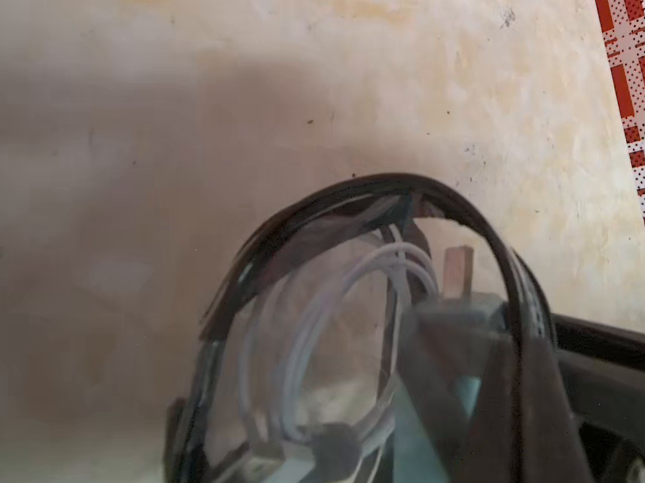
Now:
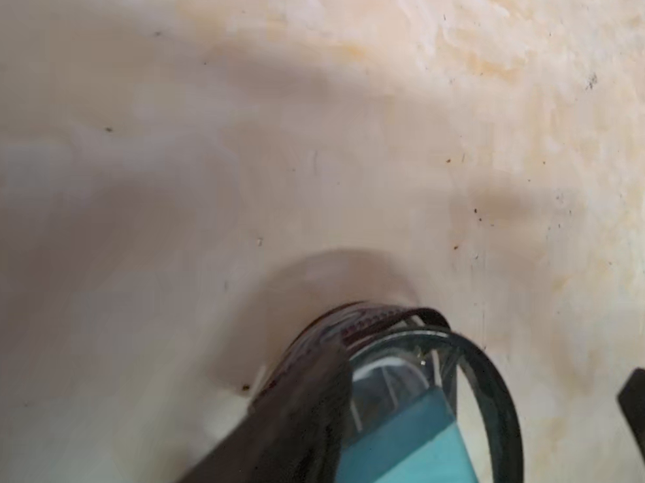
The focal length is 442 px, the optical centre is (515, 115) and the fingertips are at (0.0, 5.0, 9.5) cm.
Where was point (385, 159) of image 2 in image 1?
[210, 127]
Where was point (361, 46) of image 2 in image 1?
out of view
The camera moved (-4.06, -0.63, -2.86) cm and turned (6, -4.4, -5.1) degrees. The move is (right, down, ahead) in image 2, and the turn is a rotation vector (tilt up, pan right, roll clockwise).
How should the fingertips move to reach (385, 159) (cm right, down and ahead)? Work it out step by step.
Same point in image 1: (210, 127)
Lens distortion: small
Without the rotation = (210, 127) rotated by (-6, 4.4, 5.1) degrees = (254, 147)
Parallax in x = 254 − 385 = -131 px
Pixels from centre = 254 − 515 = -261 px
Depth = (focal length × move right − pixels from centre × move ahead) ÷ parallax = (442 × (-4.06) − (-261) × (-2.86)) ÷ (-131) = (-1794.52 − 746.46) ÷ (-131) = -2540.98 ÷ (-131) = 19.4 cm
Right of the camera ≈ -5.8 cm
Down from the camera ≈ 1.8 cm
From the fingertips = (right, down, depth) − fingertips = (-5.8, 1.8, 19.4) − (0.0, 5.0, 9.5) = (-5.8, -3.2, 9.9) cm
Between the fingers? no
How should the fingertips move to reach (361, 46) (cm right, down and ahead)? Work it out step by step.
Same point in image 1: out of view, so can't triangulate
Estimated depth ≈ 19.9 cm
Right of the camera ≈ -7.0 cm
Down from the camera ≈ -2.9 cm
From the fingertips = (right, down, depth) − fingertips = (-7.0, -2.9, 19.9) − (0.0, 5.0, 9.5) = (-7.0, -7.9, 10.4) cm
Between the fingers? no
